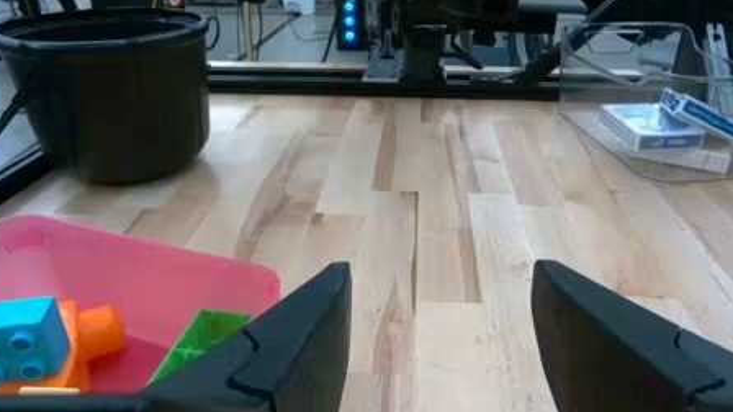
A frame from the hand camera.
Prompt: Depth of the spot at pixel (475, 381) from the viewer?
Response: 29 cm, roughly.

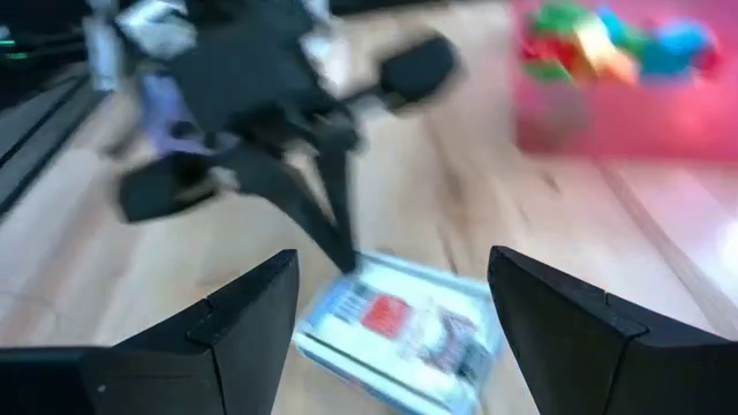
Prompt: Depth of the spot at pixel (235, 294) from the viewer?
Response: 8 cm, roughly.

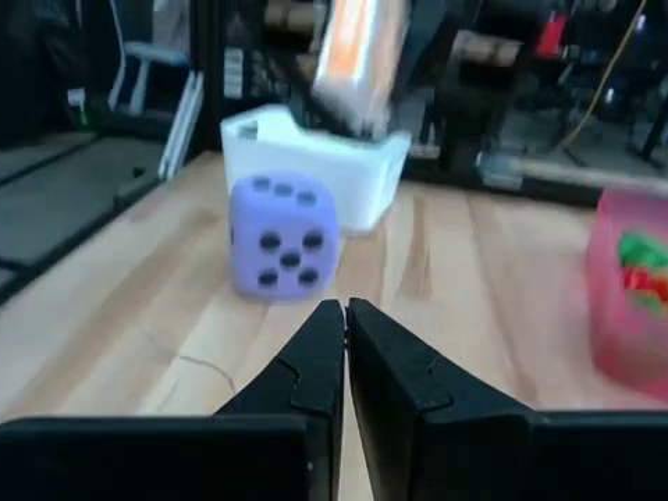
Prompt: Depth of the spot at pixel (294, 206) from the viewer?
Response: 35 cm, roughly.

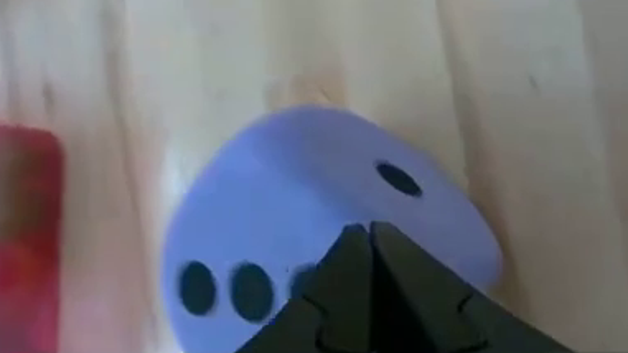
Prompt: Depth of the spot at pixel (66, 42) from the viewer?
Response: 32 cm, roughly.

